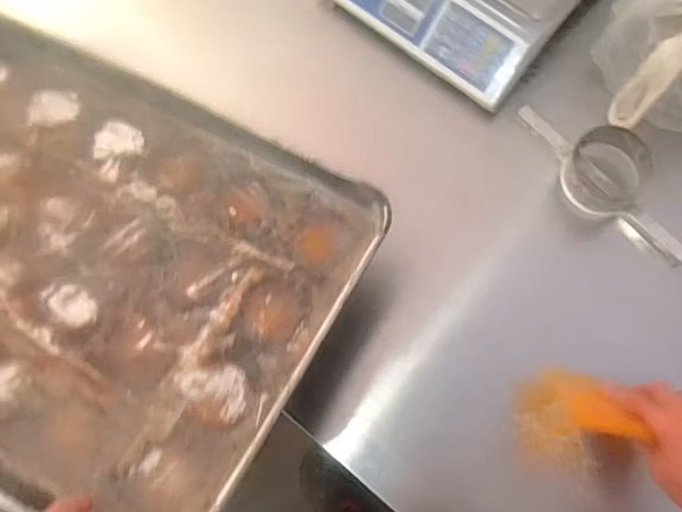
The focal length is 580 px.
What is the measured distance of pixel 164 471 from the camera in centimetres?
57.5

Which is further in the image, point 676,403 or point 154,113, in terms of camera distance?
point 154,113

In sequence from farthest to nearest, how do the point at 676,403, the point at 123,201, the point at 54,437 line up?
the point at 123,201 > the point at 54,437 > the point at 676,403

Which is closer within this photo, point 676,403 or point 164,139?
point 676,403

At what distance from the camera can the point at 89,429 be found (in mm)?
596

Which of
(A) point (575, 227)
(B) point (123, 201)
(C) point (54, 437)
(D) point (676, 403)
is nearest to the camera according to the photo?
(D) point (676, 403)

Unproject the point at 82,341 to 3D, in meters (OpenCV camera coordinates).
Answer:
(-0.252, 0.084, 0.631)

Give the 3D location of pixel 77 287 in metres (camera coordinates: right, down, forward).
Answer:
(-0.268, 0.031, 0.657)

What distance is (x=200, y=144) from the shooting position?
2.302 feet

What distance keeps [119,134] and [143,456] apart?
0.366 m

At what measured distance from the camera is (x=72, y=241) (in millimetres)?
675

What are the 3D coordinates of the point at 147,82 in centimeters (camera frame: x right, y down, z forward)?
(-22.4, -21.1, 72.8)

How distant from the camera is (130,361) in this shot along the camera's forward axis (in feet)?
2.020

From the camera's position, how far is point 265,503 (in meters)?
1.476

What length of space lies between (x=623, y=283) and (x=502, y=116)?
29.9 centimetres

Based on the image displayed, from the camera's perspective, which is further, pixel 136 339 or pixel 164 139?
pixel 164 139

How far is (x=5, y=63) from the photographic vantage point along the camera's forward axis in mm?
773

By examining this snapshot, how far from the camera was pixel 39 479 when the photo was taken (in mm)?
584

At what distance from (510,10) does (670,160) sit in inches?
12.31

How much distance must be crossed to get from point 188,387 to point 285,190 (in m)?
0.228

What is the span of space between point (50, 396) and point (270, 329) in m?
0.216

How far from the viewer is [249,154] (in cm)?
68.5
